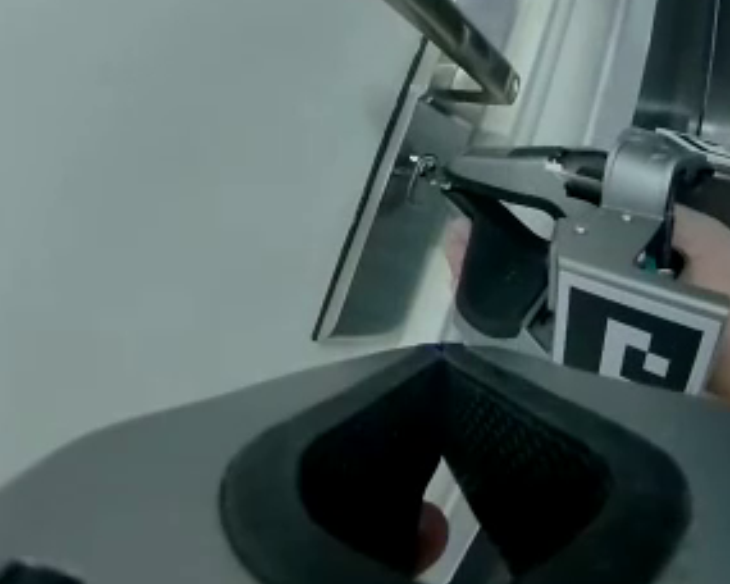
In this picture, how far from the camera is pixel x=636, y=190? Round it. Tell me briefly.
13 centimeters.
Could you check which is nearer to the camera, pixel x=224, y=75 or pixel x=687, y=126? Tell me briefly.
Pixel x=224, y=75 is nearer.
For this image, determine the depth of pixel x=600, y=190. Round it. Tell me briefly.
About 16 centimeters from the camera.
